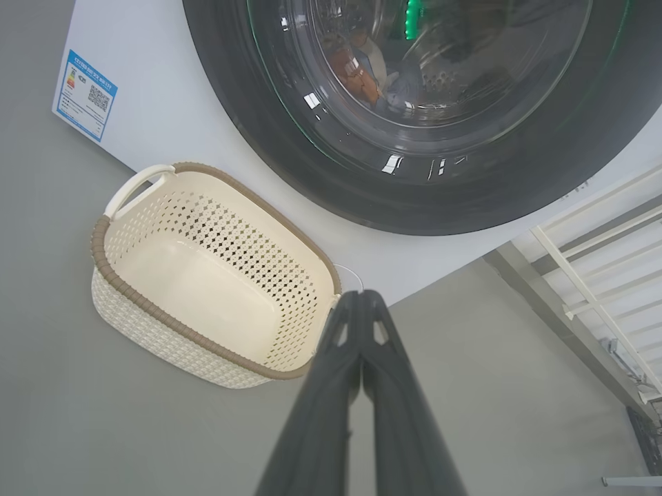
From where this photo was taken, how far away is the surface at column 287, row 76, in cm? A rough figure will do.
It's about 36 centimetres away.
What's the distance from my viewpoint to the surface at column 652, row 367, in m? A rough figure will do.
About 1.59 metres.
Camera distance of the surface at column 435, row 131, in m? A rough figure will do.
About 0.39 metres from the camera.
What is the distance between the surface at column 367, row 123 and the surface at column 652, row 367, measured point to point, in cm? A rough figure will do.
Close to 221 centimetres.
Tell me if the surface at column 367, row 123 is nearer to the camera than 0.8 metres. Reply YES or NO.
YES
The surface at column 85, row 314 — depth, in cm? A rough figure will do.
42 centimetres from the camera.
